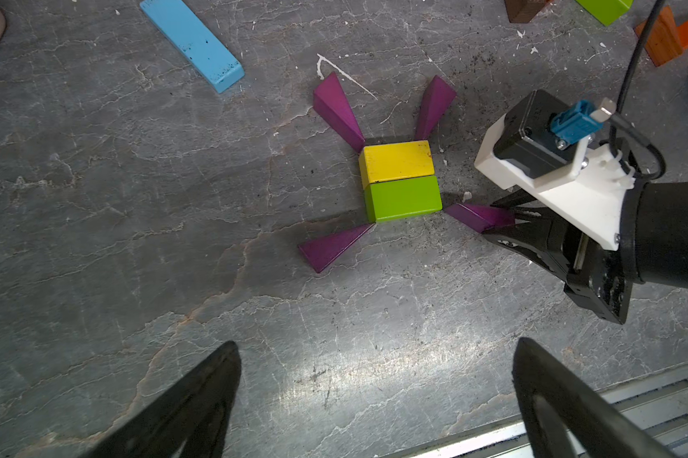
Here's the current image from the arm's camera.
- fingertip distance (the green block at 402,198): 6 in
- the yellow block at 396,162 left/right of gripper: right
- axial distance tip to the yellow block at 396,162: 6 in
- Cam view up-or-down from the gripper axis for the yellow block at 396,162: up
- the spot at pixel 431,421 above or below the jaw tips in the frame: below
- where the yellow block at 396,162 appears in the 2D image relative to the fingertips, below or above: above
